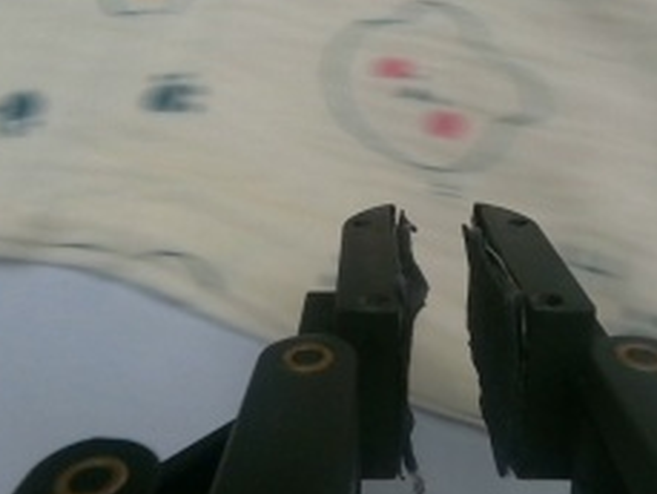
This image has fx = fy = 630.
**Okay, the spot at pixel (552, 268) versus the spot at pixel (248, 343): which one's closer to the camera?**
The spot at pixel (552, 268).

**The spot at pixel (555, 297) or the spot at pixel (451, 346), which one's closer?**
The spot at pixel (555, 297).

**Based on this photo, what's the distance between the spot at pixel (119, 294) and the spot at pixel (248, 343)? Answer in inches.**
About 1.4 inches.

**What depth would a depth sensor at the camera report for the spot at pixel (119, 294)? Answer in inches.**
About 6.3 inches.

